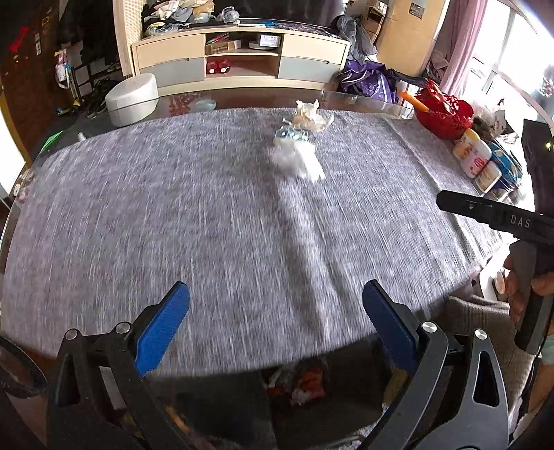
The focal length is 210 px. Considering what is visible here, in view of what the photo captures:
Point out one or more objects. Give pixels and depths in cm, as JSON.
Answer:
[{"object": "white tissue wad", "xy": [298, 161], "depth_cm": 26.2}, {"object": "beige crumpled paper", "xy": [310, 116], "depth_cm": 30.1}, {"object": "grey tablecloth", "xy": [208, 215], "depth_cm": 22.4}, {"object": "red basket", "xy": [443, 113], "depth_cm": 39.5}]

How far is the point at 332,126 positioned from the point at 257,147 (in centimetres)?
16.4

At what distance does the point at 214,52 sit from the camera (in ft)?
3.31

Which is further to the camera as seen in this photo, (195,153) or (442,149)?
(442,149)

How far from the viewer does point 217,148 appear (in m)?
0.28

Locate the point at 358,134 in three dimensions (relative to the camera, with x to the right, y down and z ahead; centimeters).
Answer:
(15.4, -16.9, 36.1)

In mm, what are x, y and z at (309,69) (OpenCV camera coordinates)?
(219, -1080, 1202)

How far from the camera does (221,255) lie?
20.1 centimetres

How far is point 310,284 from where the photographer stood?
194 millimetres

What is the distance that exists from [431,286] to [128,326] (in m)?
0.29

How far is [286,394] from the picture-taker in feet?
1.27

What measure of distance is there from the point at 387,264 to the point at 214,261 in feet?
0.61

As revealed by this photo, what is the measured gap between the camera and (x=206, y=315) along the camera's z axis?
0.17 metres

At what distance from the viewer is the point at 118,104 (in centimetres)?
72.0

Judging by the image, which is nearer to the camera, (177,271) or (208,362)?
(208,362)

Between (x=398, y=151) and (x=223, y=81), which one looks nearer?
(x=398, y=151)

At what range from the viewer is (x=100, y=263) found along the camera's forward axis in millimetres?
171

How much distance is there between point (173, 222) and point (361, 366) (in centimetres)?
55.1
